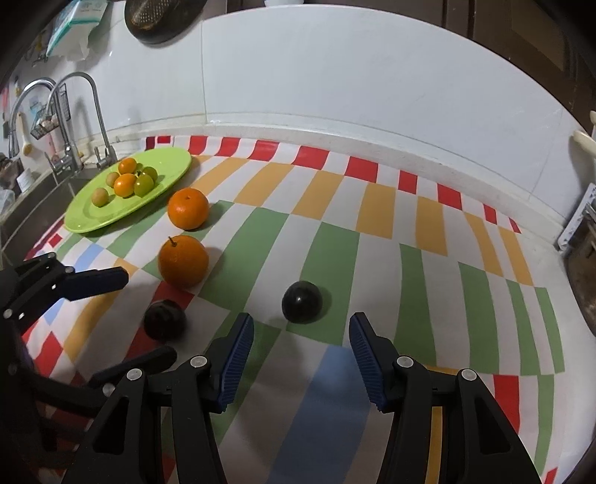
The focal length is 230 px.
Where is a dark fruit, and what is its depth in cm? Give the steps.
Position in the image: (303, 299)
Edges: (302, 280), (302, 323)
Size in the image = 323 - 280 = 43 px
Physical size ≈ 2.7 cm
Depth = focal length · physical size / size in the image = 230 · 2.7 / 43 = 14.4 cm
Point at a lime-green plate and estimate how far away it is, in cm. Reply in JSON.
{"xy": [177, 157], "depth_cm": 28.9}
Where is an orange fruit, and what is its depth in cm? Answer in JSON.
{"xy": [183, 259], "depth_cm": 14.2}
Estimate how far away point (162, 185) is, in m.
0.233
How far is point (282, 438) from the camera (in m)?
0.096
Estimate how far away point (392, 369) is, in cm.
7.3
